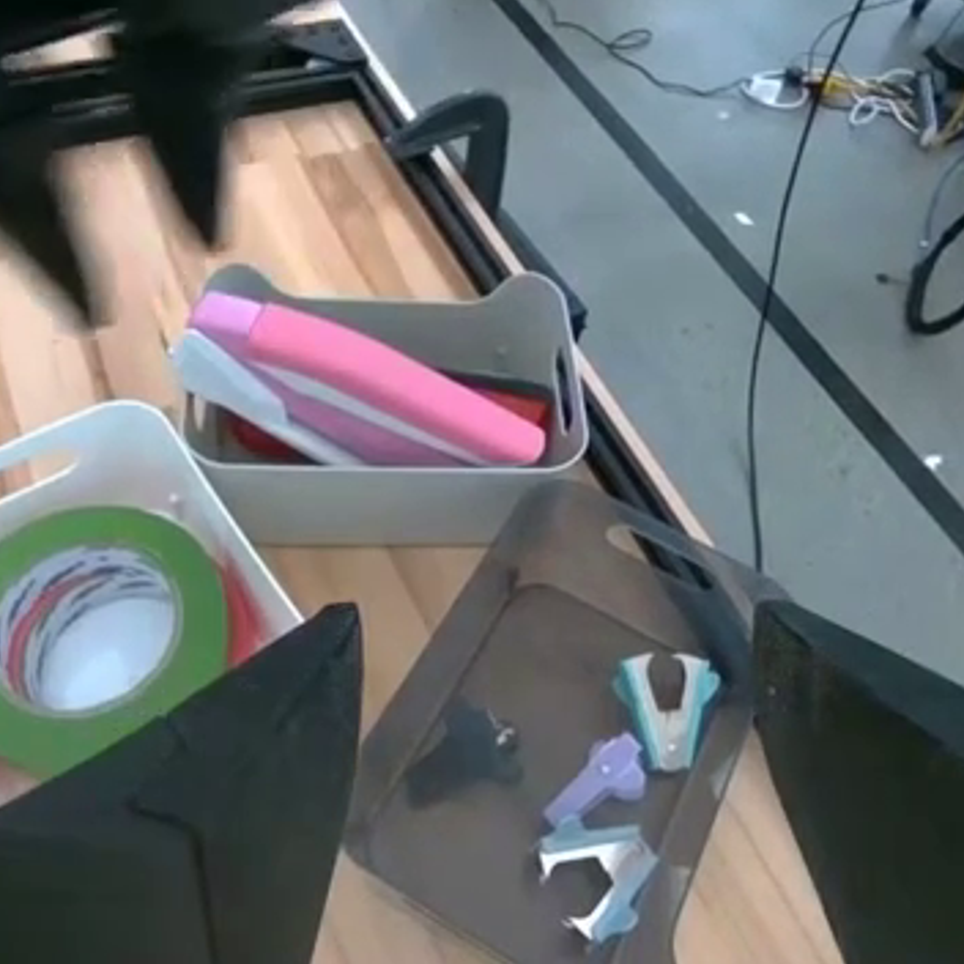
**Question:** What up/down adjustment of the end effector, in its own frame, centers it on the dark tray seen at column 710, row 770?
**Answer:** 8.3 inches down

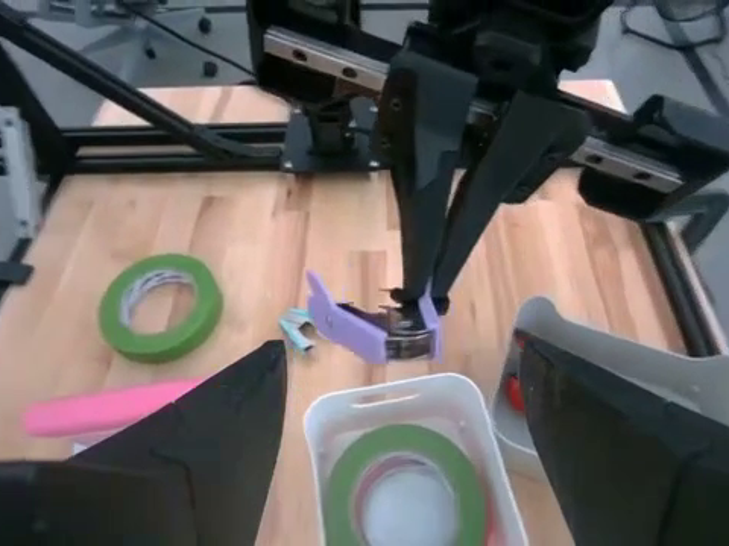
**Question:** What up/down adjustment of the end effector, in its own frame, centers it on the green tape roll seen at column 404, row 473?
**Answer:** 9.6 inches down

